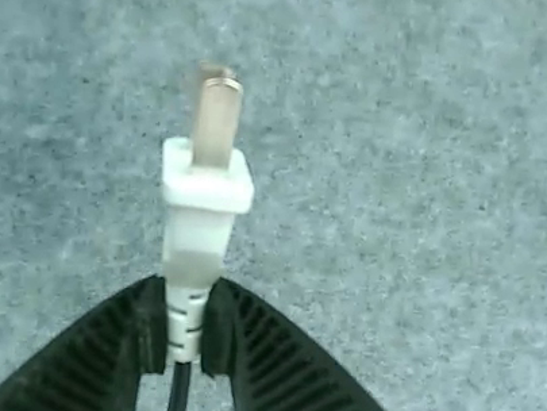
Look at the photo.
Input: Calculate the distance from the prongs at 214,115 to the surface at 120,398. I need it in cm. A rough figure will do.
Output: 5 centimeters
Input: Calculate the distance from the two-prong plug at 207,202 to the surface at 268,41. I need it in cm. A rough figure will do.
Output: 8 centimeters
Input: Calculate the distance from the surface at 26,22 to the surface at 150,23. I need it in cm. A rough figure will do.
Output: 3 centimeters
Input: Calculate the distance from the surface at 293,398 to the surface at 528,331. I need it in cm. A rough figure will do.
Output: 12 centimeters
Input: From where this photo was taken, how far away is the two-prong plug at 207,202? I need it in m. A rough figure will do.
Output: 0.10 meters
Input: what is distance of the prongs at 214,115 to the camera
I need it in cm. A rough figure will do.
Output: 10 centimeters
